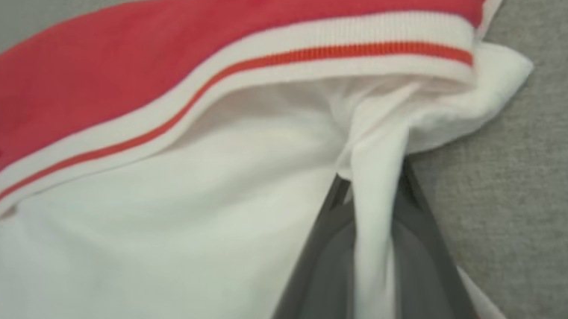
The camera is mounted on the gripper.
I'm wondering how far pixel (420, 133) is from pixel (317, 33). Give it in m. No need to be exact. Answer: about 0.03 m
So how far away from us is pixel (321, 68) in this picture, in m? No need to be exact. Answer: about 0.09 m
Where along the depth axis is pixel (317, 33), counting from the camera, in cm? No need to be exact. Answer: about 9 cm
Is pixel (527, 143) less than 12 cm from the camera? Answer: yes
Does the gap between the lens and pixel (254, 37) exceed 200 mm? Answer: no
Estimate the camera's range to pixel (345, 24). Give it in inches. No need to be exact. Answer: about 3 in
